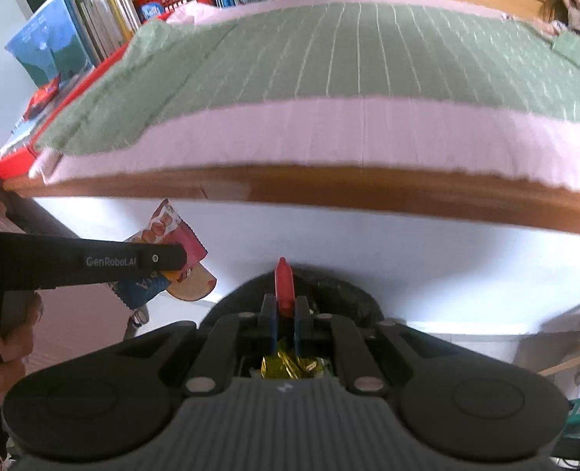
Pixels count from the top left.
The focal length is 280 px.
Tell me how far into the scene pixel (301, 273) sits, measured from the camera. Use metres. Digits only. 0.449
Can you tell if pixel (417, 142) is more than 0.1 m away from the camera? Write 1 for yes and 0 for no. 1
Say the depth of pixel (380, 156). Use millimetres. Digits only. 189
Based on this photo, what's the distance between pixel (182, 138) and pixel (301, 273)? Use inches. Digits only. 11.1
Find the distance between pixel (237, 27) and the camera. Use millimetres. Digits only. 399
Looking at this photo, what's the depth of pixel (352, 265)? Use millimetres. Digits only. 398
